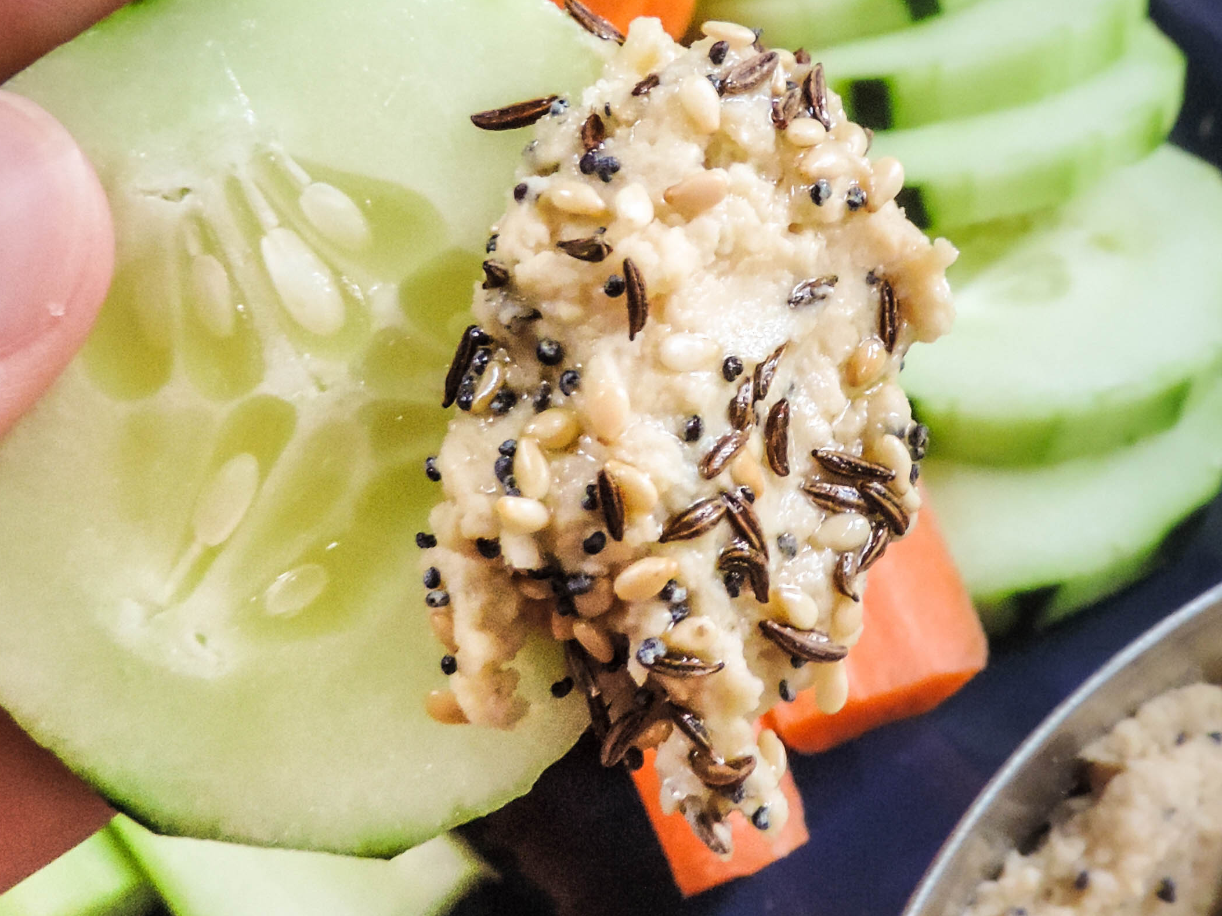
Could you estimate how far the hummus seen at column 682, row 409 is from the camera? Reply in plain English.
Depth: 4.6 in.
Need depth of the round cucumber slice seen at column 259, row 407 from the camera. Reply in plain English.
Depth: 5.1 in.
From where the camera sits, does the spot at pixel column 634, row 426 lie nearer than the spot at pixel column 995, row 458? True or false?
true
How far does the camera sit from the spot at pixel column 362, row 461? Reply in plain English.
Roughly 5.2 in.
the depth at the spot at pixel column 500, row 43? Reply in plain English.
I'd say 4.9 in.
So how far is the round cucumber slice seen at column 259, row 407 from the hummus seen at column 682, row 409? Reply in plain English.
Estimated: 1.1 in.
